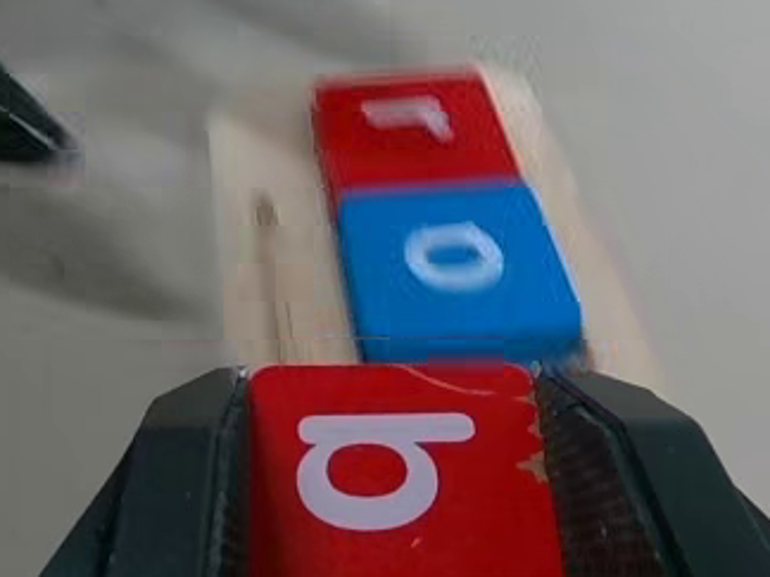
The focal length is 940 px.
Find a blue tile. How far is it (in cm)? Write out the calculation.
Location: (452, 271)
Endpoints: (347, 284), (565, 269)
Apparent size = √((565 − 347)² + (284 − 269)²) = 219 px
Physical size ≈ 3.2 cm
Distance = focal length × physical size ÷ apparent size = 940 × 3.2 ÷ 219 = 13.7 cm
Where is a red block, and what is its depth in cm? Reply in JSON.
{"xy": [405, 549], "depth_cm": 8.8}
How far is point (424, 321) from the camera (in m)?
0.128
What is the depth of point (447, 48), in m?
0.190
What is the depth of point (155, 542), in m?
0.068
